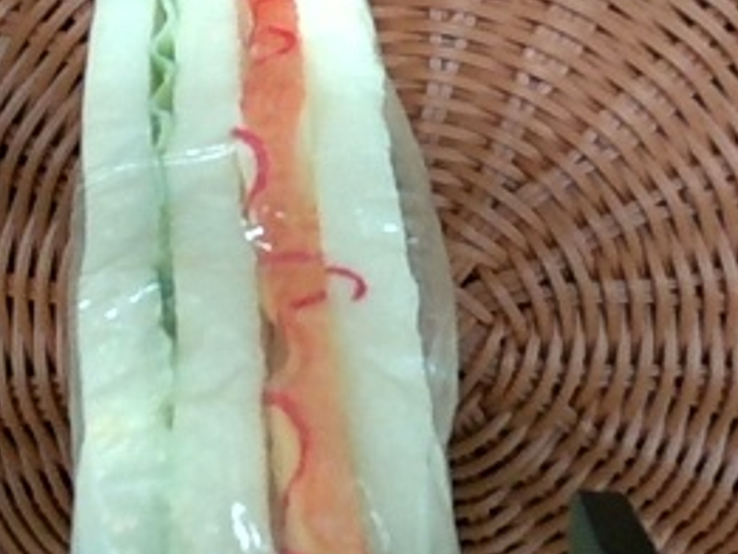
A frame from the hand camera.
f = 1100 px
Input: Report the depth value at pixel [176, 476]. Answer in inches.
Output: 5.5 in
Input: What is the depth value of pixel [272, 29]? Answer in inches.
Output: 6.9 in
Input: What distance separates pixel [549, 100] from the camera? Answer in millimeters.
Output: 227 mm
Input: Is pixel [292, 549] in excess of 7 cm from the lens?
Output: Yes
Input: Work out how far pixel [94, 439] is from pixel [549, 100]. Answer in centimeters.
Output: 12.3 cm
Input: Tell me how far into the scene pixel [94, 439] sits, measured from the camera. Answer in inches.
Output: 5.8 in
